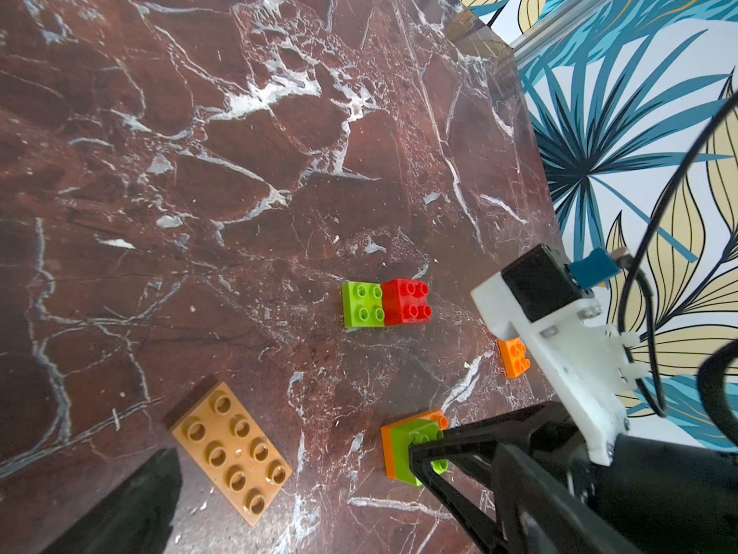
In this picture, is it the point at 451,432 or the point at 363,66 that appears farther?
the point at 363,66

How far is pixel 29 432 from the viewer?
118 millimetres

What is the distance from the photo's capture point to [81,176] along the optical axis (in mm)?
147

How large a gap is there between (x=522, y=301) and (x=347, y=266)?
0.13 m

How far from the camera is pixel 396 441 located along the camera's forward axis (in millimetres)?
234

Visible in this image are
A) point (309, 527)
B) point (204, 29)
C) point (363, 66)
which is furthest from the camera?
point (363, 66)

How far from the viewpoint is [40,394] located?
4.81 inches

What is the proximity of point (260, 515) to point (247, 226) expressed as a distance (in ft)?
0.50

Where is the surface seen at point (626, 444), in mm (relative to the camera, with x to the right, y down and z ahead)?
(115, 71, 160)

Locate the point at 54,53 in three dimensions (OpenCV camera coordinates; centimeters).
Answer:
(-16.2, -10.8, 15.0)

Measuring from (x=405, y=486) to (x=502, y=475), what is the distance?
0.18m

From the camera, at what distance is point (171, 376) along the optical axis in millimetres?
157

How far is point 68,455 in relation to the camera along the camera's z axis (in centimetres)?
12.5

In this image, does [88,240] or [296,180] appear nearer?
[88,240]

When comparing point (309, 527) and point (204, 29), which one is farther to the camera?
point (204, 29)

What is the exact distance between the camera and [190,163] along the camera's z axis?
0.19 meters

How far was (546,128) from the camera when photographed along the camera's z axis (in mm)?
676

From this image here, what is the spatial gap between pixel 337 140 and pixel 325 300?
0.13 m

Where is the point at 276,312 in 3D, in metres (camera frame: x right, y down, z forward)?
(-0.060, 0.022, 0.205)

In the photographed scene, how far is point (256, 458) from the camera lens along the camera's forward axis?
16.6 centimetres

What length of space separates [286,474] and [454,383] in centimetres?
18.6

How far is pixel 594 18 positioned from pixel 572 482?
764 mm

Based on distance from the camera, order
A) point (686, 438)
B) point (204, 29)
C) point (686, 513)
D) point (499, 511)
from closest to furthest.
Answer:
point (499, 511)
point (686, 513)
point (204, 29)
point (686, 438)
